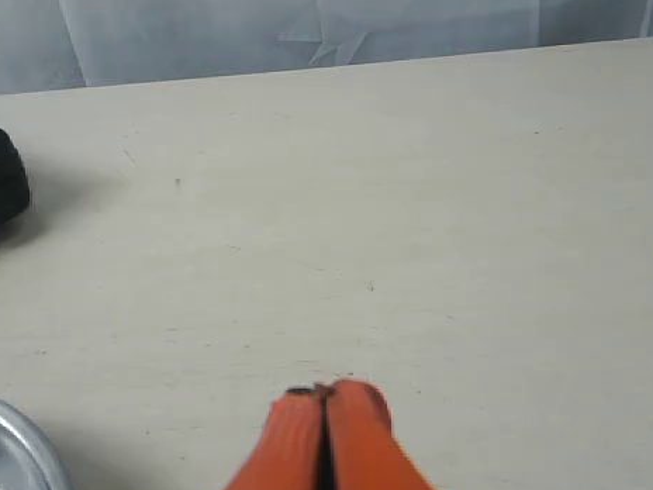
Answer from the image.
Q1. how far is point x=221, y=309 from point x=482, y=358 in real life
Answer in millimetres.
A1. 148 mm

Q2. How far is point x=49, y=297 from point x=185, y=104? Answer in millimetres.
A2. 253 mm

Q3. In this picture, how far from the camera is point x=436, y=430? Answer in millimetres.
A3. 323 mm

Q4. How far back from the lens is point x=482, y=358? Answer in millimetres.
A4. 357 mm

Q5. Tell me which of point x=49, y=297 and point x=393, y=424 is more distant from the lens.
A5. point x=49, y=297

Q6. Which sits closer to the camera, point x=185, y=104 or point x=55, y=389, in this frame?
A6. point x=55, y=389

